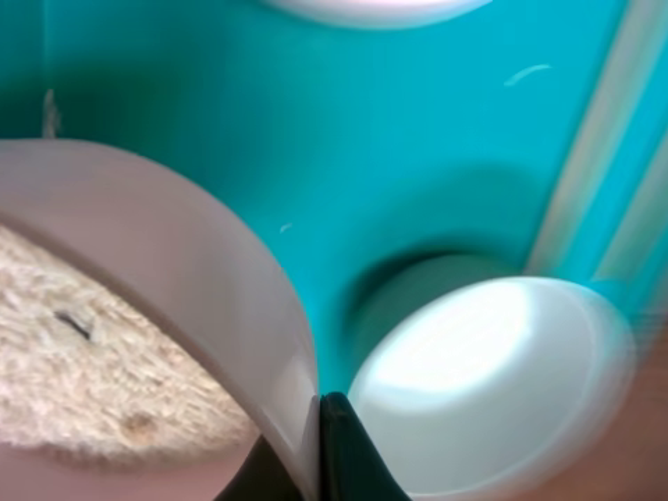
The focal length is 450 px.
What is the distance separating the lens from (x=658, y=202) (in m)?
0.22

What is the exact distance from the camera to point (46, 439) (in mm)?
118

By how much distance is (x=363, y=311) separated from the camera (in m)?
0.21

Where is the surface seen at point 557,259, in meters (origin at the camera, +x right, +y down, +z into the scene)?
(0.108, 0.004, 0.224)

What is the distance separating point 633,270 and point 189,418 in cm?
23.0

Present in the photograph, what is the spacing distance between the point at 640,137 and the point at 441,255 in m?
0.10

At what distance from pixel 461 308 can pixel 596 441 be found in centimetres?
17.0

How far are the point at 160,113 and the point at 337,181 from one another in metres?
0.07

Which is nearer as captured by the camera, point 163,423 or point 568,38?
point 163,423

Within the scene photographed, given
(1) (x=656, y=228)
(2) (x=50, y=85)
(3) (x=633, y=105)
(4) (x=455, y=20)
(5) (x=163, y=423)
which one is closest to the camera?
(5) (x=163, y=423)

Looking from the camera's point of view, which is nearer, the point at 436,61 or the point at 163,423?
the point at 163,423

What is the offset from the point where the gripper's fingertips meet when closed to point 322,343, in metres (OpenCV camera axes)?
(-0.001, 0.010, 0.119)

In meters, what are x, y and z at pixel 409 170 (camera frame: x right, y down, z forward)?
(0.031, -0.033, 0.188)

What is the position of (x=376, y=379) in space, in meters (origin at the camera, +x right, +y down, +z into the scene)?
(0.020, 0.062, 0.218)

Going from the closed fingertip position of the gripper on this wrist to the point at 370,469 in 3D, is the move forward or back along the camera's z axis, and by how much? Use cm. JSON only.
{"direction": "back", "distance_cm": 3.3}

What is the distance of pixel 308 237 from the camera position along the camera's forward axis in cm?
19.0

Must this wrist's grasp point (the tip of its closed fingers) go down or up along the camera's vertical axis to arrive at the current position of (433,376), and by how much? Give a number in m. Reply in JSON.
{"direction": "down", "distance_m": 0.031}

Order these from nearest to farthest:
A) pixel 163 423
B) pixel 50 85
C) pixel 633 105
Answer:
pixel 163 423, pixel 50 85, pixel 633 105

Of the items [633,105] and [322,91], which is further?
[633,105]

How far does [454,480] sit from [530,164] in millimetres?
151

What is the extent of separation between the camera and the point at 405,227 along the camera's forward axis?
0.650 ft

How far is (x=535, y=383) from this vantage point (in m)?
0.23

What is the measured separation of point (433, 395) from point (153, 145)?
181 millimetres

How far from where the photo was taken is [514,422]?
0.23 meters

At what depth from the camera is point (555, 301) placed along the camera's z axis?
206 mm

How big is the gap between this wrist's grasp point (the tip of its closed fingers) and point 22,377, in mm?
76

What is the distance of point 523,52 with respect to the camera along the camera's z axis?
0.18 metres
